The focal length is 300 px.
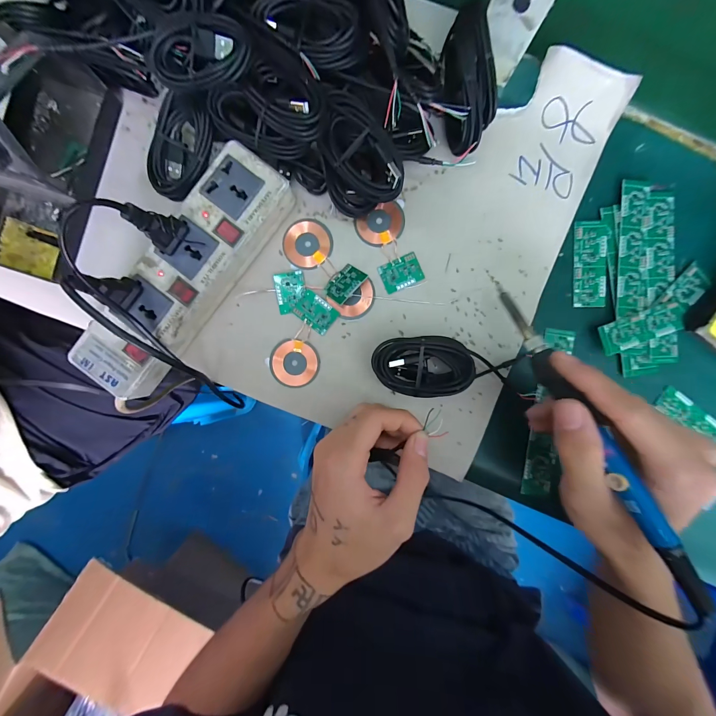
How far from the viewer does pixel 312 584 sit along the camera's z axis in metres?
0.207

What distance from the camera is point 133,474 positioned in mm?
1007

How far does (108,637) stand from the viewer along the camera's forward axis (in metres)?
0.538

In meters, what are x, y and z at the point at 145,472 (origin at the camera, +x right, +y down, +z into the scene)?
(-0.713, 0.386, 1.014)

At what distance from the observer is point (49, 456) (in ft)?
1.276

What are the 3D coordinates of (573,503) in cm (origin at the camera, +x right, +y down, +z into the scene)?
(13.2, 8.9, 18.5)

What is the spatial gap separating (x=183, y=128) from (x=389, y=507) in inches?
13.05

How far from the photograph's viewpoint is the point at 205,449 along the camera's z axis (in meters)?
1.012

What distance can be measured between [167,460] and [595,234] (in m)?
1.224

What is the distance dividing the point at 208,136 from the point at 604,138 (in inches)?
12.68

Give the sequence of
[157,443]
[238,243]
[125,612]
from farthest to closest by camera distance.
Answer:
[157,443] → [125,612] → [238,243]

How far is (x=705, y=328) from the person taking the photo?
9.77 inches

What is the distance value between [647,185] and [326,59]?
10.88 inches

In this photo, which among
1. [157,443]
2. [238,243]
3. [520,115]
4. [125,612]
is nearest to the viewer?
[238,243]

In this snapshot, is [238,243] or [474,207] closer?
[238,243]

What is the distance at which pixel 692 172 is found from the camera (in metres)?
0.257

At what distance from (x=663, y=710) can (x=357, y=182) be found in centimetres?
48.0

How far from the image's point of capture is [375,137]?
8.25 inches

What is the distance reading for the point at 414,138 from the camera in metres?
0.242

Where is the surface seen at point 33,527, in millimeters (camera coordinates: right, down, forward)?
(-1034, 539, 962)

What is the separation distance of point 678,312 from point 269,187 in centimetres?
35.2

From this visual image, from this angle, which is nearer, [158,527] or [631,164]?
[631,164]
